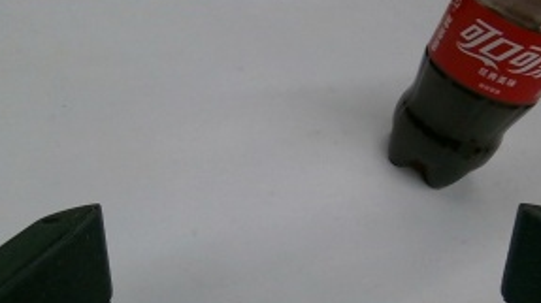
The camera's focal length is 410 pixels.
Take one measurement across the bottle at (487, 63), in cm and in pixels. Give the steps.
Real size ≈ 5.9 cm
Opposite edges: (440, 24), (534, 102)
Size in the image = sqrt((534 - 440)^2 + (102 - 24)^2) = 122 px
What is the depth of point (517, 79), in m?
0.183
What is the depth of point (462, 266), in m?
0.214
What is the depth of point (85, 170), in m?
0.202
